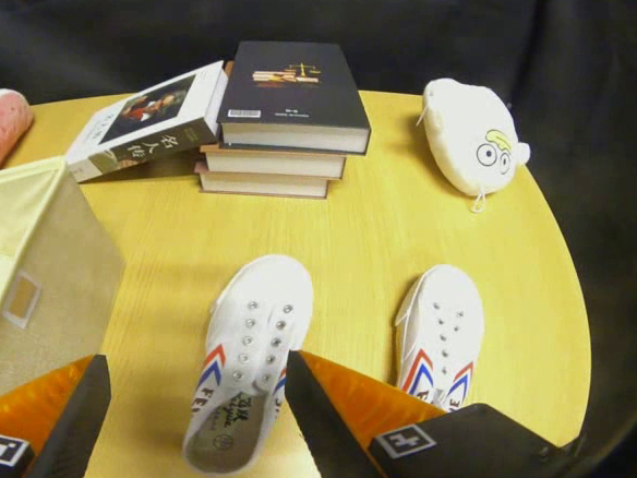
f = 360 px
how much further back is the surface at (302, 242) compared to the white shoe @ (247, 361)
The surface at (302, 242) is 13.6 centimetres farther back.
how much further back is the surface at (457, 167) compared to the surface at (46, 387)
The surface at (457, 167) is 37.1 centimetres farther back.
